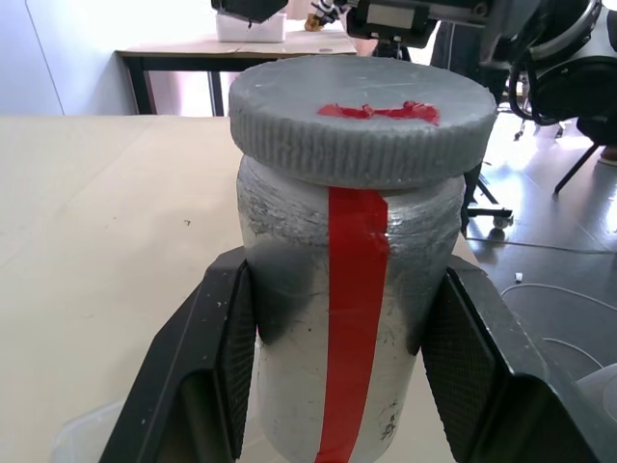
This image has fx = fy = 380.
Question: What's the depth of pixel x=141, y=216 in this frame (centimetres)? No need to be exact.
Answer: 39

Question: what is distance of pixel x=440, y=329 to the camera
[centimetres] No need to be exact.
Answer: 8

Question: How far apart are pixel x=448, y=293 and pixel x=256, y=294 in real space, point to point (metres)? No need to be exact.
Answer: 0.04

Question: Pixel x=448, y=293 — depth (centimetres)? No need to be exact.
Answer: 7

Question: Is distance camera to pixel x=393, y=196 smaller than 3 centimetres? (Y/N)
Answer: N

